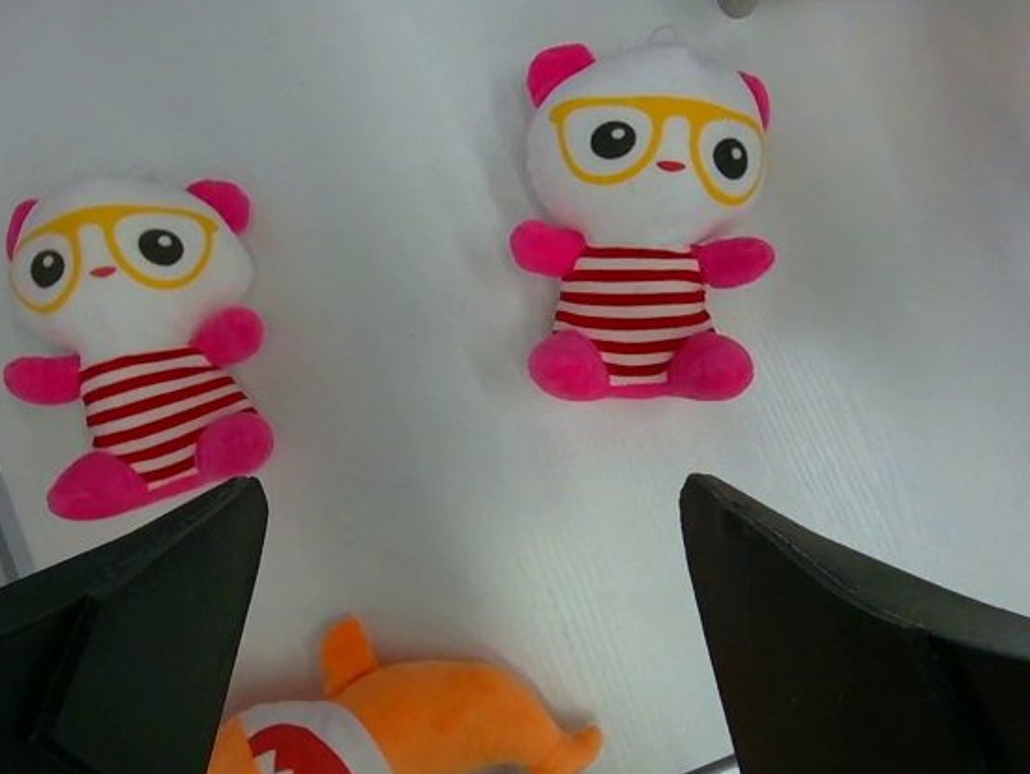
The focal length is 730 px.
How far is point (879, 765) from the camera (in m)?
0.076
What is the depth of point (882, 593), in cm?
8.5
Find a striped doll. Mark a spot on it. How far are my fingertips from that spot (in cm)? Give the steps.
Where the fingertips would meet: pixel (469, 496), depth ≈ 14.9 cm
Striped doll: pixel (645, 147), depth ≈ 36.8 cm
Ahead = object depth − fingertip depth = 36.8 − 14.9 = 21.9 cm
Right of the fingertips ≈ 9.0 cm
Down from the fingertips ≈ -14.8 cm
Straight-line distance = √(ahead² + right² + down²) = √(21.9² + 9.0² + (-14.8)²) = 27.9 cm
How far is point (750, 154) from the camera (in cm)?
37.6
